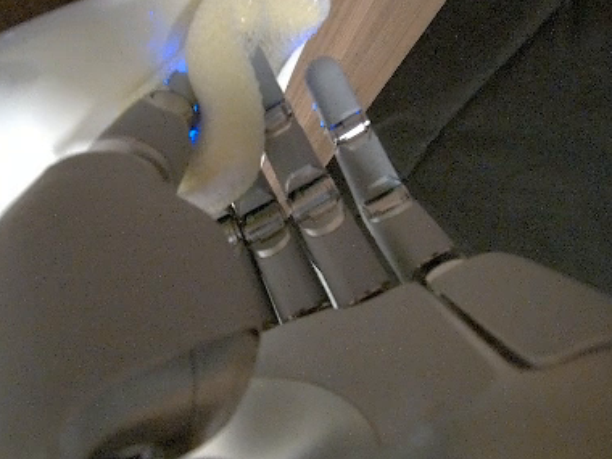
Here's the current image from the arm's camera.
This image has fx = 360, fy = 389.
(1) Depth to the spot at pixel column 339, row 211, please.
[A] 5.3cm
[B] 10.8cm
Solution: B
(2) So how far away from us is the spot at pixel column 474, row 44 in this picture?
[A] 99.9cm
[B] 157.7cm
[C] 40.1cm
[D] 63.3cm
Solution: C
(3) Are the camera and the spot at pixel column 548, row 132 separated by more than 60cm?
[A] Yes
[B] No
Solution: B
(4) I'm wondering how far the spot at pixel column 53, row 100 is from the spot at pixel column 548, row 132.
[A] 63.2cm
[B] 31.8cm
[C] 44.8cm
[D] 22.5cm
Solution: C
